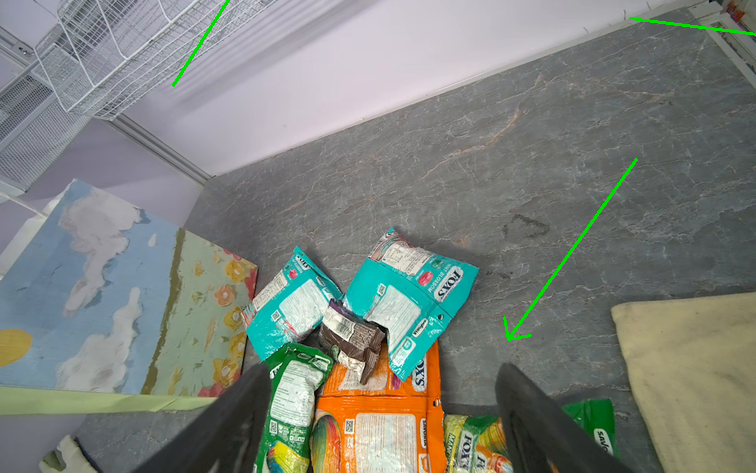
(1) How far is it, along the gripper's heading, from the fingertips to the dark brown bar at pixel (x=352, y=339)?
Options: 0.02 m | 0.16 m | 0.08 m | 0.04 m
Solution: 0.16 m
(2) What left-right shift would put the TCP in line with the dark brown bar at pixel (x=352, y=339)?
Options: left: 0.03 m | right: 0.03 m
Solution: left: 0.03 m
